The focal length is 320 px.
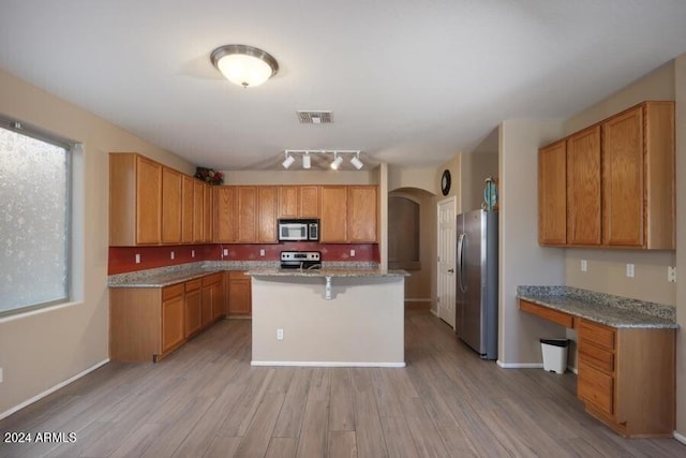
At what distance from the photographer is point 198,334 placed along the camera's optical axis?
4.75 meters

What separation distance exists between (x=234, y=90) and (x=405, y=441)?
3108 mm

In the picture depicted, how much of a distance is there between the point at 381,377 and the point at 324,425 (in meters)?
1.01

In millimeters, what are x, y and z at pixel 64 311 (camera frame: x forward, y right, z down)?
(3055, -2641, 784)

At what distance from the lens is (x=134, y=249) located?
161 inches

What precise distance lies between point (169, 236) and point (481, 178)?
15.0ft

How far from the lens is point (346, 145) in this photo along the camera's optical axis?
14.7 ft

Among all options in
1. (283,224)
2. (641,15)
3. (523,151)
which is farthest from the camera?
(283,224)

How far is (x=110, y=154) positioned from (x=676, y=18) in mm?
4930

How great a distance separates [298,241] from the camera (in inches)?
233

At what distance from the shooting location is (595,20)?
1.92 metres

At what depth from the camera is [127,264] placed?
3941mm

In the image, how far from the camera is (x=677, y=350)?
7.60 ft

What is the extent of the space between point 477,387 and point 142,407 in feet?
9.91

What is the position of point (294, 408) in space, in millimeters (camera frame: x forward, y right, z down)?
(2719, -412, 1512)

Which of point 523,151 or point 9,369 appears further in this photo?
point 523,151

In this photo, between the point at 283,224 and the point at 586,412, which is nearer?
the point at 586,412

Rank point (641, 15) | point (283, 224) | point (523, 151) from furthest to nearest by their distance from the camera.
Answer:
1. point (283, 224)
2. point (523, 151)
3. point (641, 15)

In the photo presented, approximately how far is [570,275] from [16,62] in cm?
532

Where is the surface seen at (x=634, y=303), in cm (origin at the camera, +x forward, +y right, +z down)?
(273, 247, 63)

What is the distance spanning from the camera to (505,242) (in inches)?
141

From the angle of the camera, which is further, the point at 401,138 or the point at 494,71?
the point at 401,138

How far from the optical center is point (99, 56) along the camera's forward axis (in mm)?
2291
